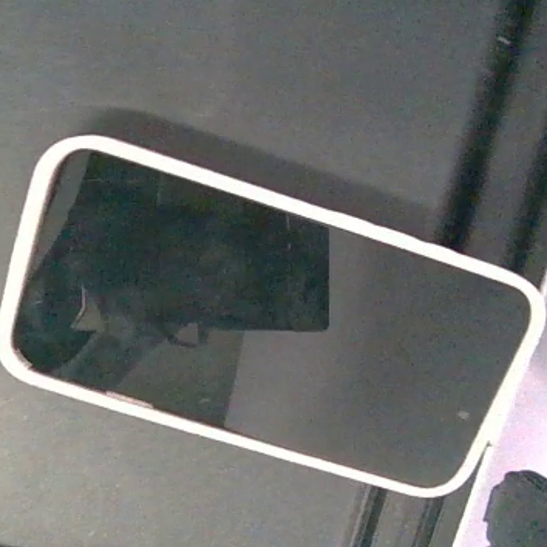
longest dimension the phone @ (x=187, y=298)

15.6 centimetres.

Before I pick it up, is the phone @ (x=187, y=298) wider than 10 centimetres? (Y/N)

N.

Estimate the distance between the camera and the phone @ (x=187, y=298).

17.8 centimetres.

